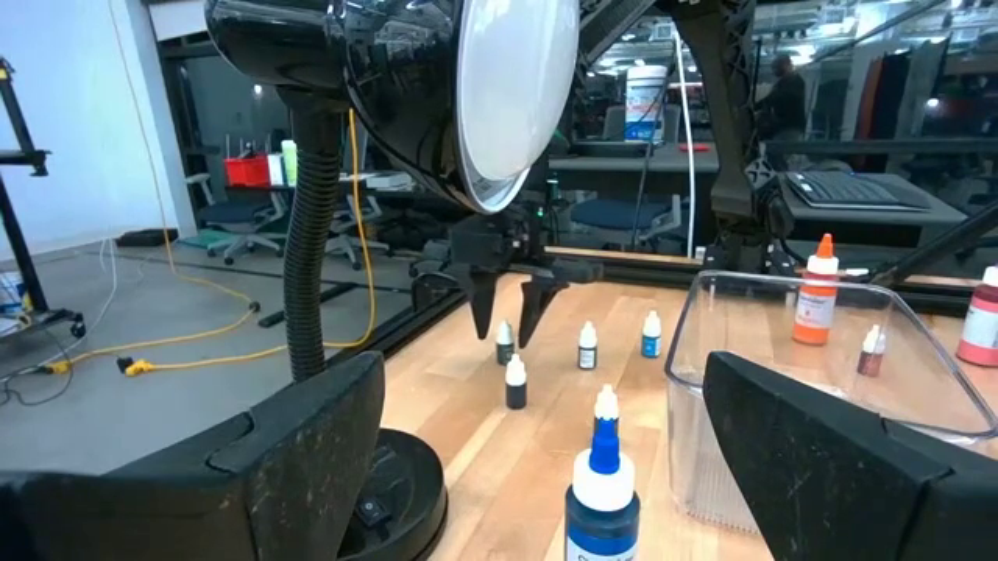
<question>After mirroring the image horizontally, which of the two has the larger x coordinate, the small bottle @ (816, 298) or the blue-topped bottle @ (601, 497)?</question>
<answer>the blue-topped bottle</answer>
<question>Quick one: tapping the small bottle @ (816, 298) to move it nearer the blue-topped bottle @ (601, 497). right or left side, as seen in the image?</question>
<answer>right</answer>
<question>If the camera fired its flash, would the small bottle @ (816, 298) catch more of that light than the blue-topped bottle @ (601, 497)?</question>
<answer>no</answer>
<question>Pulled directly away from the camera, would the blue-topped bottle @ (601, 497) lead the way ahead of the small bottle @ (816, 298)?</question>
<answer>no</answer>
